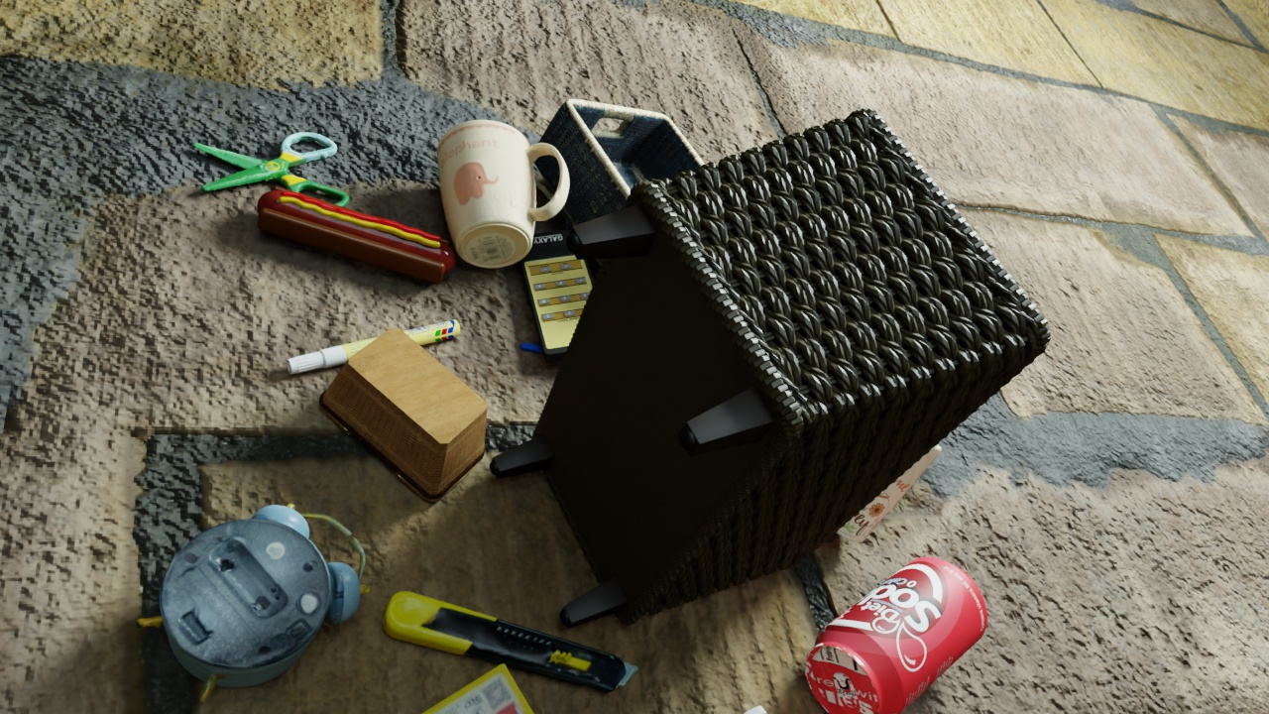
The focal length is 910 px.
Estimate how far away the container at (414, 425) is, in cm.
63.4
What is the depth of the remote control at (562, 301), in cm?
77.0
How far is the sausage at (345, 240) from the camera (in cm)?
72.1
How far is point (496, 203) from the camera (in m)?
0.724
